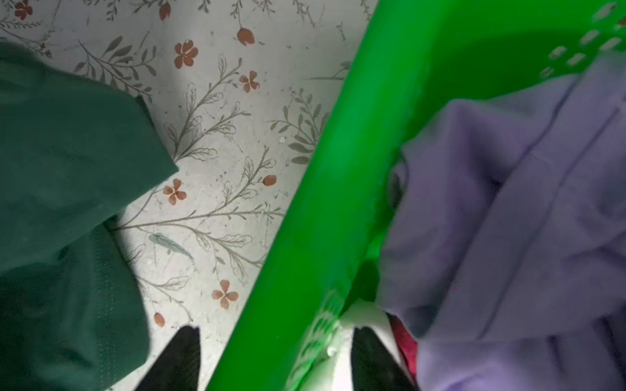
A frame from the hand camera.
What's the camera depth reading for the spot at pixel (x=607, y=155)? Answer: I'd estimate 109 mm.
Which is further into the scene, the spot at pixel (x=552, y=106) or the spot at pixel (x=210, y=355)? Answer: The spot at pixel (x=210, y=355), by depth.
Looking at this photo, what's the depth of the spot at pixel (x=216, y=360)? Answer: Its depth is about 193 mm.
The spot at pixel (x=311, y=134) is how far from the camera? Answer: The depth is 187 mm.
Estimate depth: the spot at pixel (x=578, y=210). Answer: Depth: 109 mm.
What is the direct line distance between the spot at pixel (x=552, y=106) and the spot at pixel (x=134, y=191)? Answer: I get 192 mm.
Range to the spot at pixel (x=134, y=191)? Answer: It's 184 mm away.
